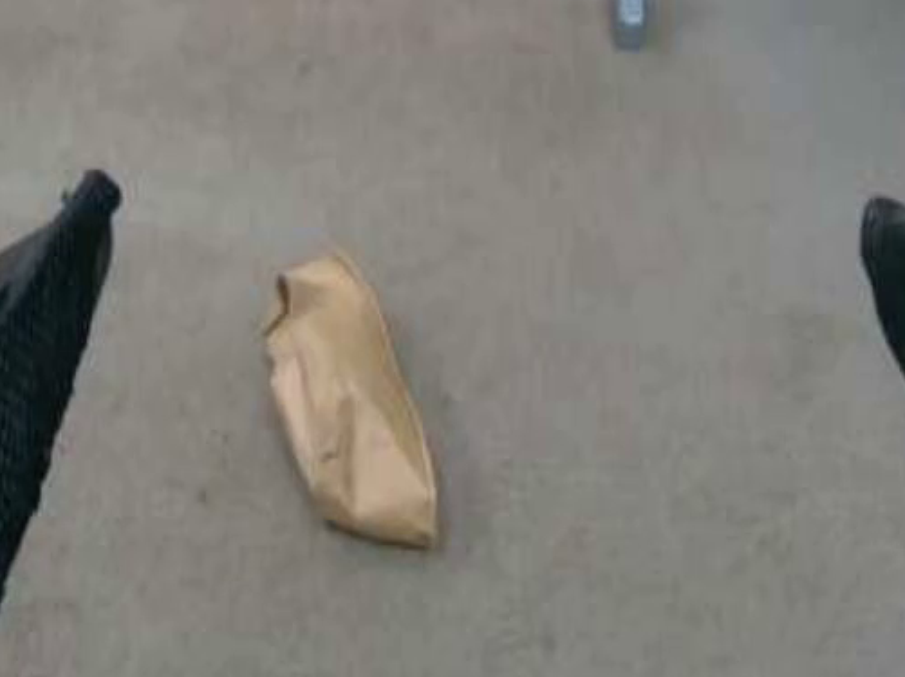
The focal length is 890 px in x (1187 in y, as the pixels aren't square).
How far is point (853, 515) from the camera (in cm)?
58.9
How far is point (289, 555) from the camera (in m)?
0.55
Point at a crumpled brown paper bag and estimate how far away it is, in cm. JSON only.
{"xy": [351, 419], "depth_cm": 55.9}
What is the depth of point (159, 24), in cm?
102.8
